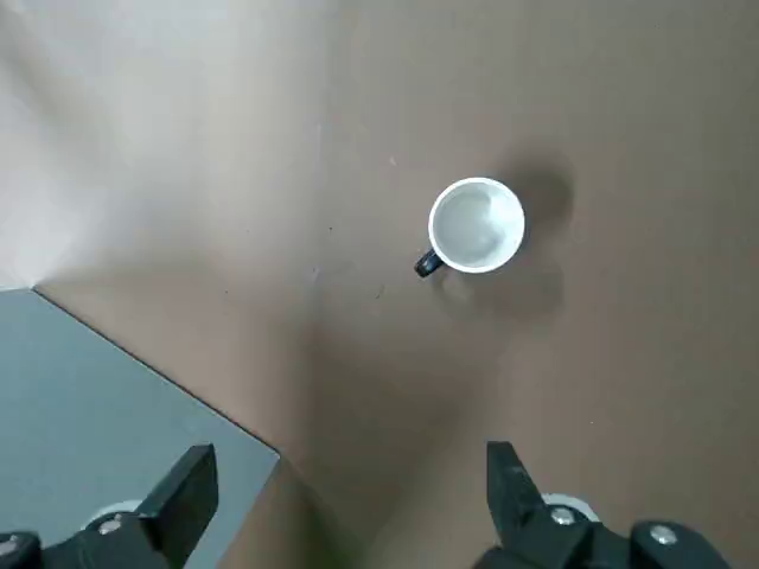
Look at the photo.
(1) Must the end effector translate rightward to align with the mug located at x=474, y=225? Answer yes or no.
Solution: Yes.
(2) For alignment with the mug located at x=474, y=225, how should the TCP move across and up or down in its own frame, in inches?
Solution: 5 in right / 3 in up.
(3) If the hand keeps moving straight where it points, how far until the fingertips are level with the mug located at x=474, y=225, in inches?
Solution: Approximately 16 in.
